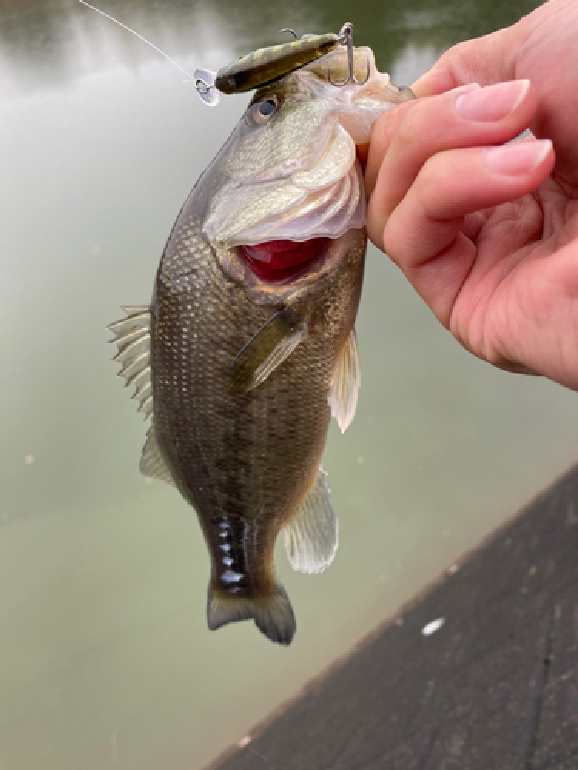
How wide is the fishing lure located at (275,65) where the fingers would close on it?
0.8 cm.
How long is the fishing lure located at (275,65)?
4.0 cm.
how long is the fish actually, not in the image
17.7 cm.
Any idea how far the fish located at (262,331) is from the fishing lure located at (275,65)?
6.9 cm.
